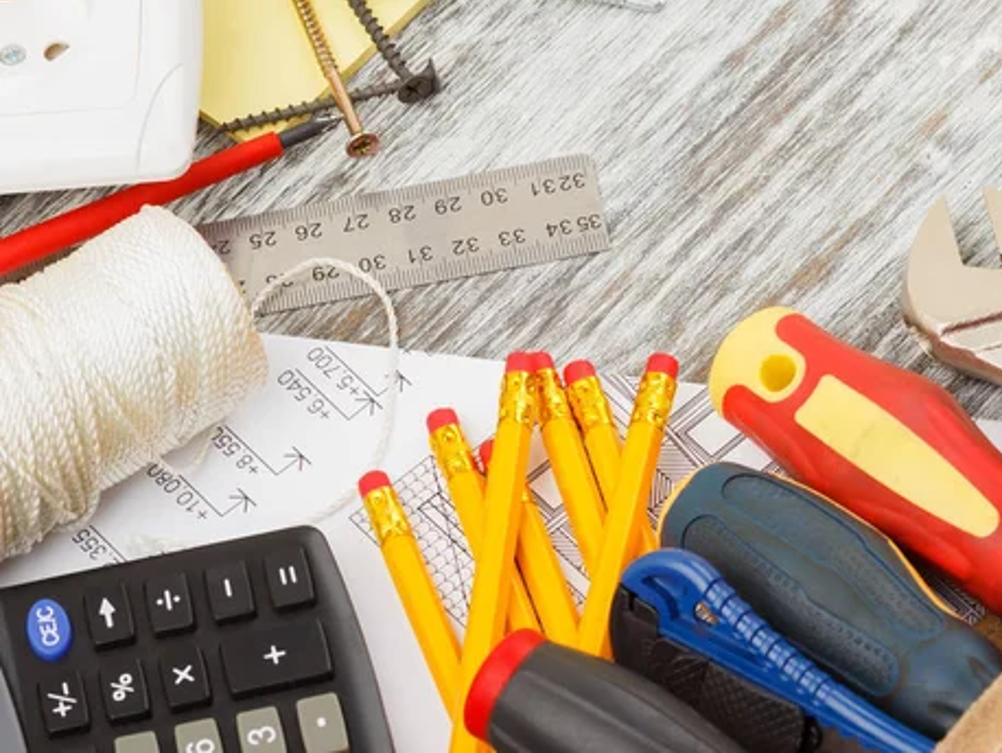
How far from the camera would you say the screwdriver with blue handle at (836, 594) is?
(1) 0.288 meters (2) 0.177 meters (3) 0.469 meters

(3)

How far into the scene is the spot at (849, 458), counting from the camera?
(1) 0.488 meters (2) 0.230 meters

(1)

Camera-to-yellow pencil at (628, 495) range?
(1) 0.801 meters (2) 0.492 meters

(2)

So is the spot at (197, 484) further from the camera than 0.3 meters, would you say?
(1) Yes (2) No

(1)

